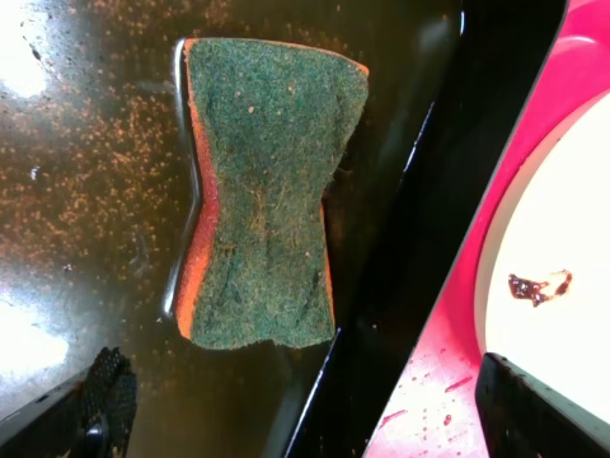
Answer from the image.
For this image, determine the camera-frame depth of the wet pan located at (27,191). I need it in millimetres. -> 127 mm.
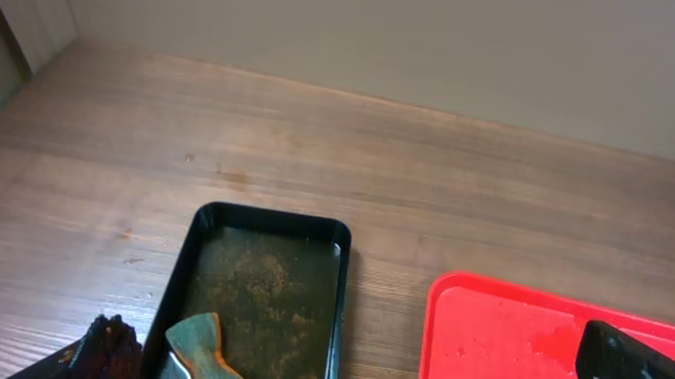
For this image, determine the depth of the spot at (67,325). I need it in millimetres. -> 465 mm.
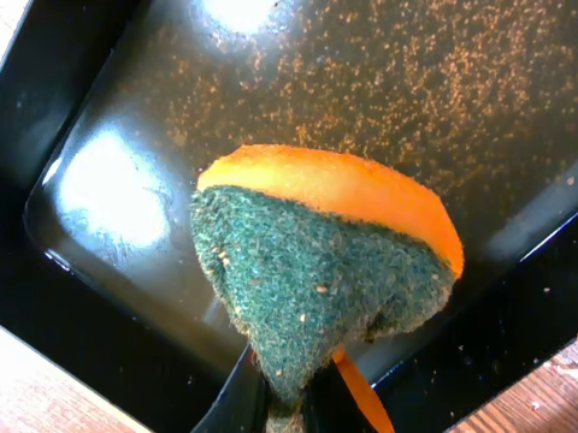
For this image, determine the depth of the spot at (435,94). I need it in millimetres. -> 140 mm.
